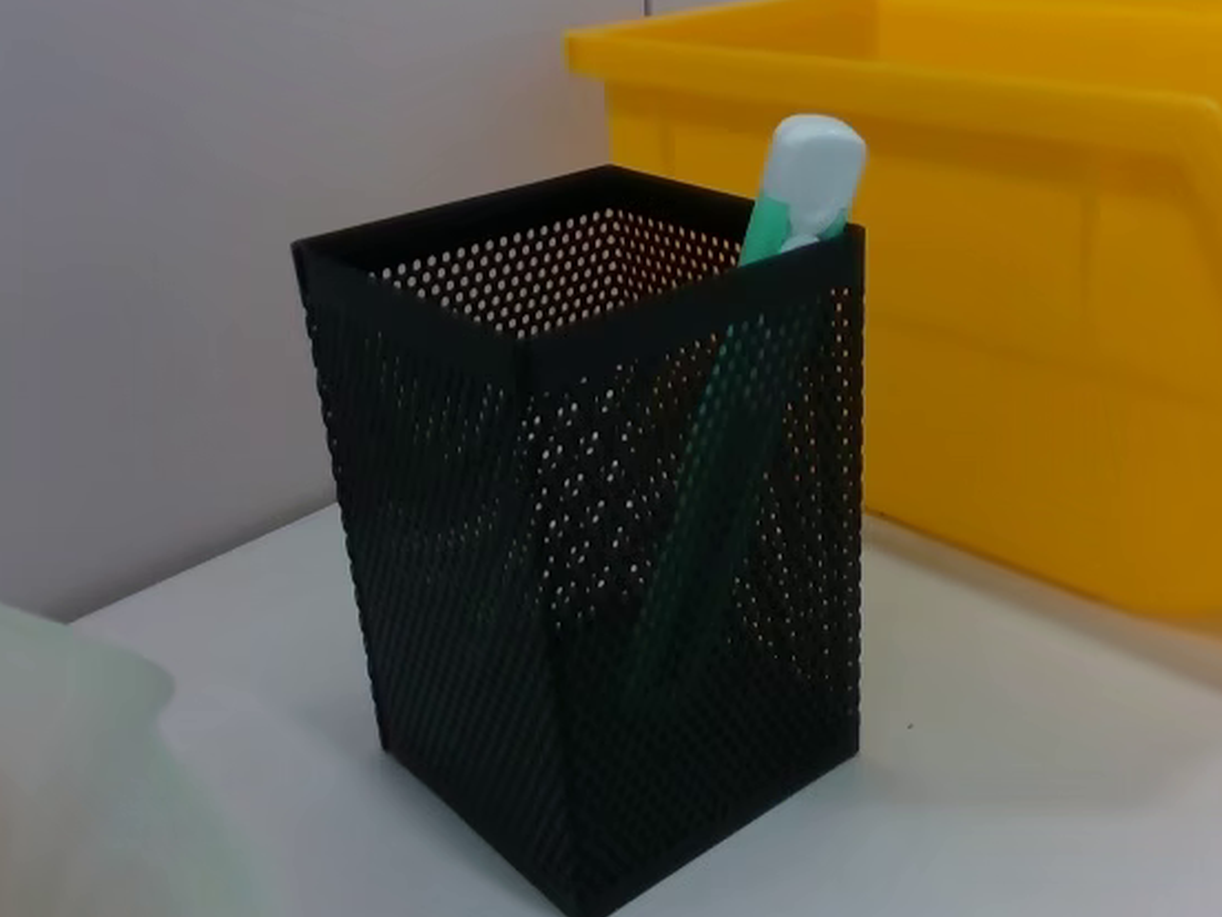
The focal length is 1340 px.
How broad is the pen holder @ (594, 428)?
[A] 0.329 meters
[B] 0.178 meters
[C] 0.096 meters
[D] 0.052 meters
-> C
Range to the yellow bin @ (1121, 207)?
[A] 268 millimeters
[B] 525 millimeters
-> A
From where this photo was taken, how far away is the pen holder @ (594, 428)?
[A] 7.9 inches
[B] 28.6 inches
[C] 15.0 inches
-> A
